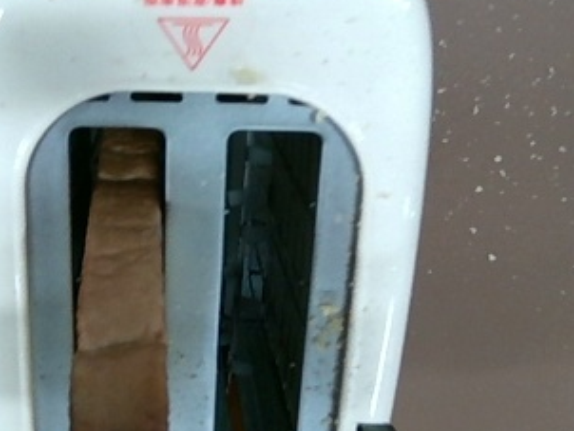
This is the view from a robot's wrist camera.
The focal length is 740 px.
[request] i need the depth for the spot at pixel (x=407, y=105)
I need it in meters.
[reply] 0.193
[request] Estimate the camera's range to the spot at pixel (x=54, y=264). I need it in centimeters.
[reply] 19.5
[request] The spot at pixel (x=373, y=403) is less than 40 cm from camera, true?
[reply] Yes.
